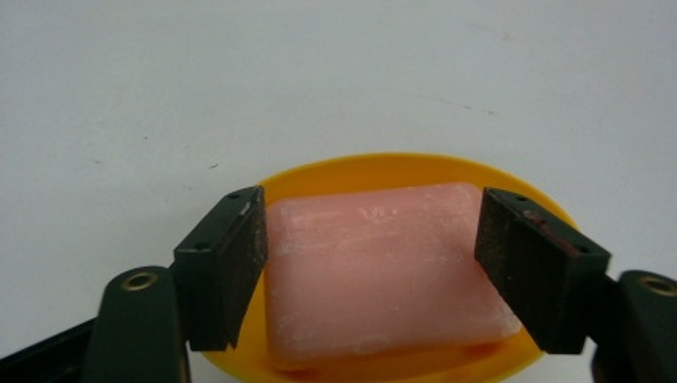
the pink soap bar breadth: 5.5 cm
camera range to the pink soap bar: 8.9 cm
